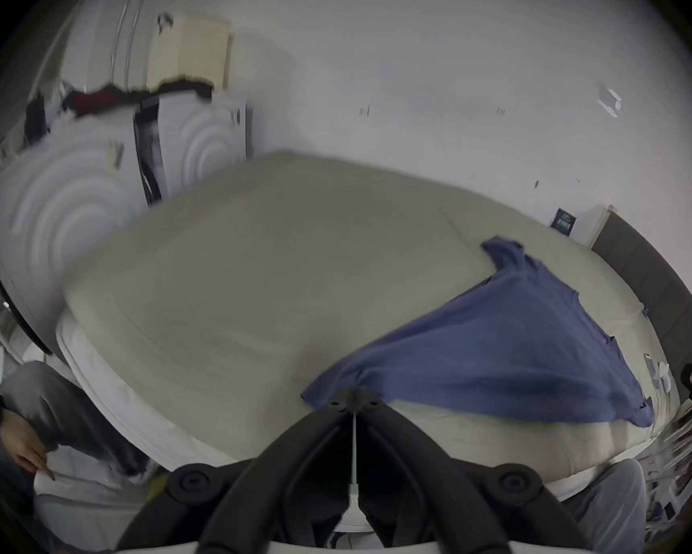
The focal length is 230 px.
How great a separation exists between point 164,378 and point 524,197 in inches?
58.59

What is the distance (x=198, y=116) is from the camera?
625mm

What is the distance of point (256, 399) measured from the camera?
0.17 m

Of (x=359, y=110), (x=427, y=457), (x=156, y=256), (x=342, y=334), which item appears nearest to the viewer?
(x=427, y=457)

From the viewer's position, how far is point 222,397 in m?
0.17

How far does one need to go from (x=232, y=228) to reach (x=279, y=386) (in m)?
0.29

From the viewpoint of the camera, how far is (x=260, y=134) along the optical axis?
108.0 cm

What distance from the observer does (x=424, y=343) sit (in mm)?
225

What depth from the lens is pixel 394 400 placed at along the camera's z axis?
18.8 cm

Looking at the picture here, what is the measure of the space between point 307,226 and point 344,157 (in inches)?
34.70

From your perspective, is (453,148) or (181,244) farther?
(453,148)

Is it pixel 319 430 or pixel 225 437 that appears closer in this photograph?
pixel 319 430

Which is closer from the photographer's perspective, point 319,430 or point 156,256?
point 319,430

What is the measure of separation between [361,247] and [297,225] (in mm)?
121

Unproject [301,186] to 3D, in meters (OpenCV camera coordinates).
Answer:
(-0.108, -0.219, 0.522)

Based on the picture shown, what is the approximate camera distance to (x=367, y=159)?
3.513ft

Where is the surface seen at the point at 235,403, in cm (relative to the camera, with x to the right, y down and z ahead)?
(-10.0, 11.1, 16.8)

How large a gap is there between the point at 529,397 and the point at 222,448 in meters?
0.33

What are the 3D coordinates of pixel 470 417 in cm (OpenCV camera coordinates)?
(12.7, 14.4, 18.2)

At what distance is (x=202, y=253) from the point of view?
1.011ft

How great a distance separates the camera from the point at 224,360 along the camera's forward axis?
0.20 metres

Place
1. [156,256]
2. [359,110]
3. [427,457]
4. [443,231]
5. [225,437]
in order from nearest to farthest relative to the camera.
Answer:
[427,457] → [225,437] → [156,256] → [443,231] → [359,110]

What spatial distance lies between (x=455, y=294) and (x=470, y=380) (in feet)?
0.47
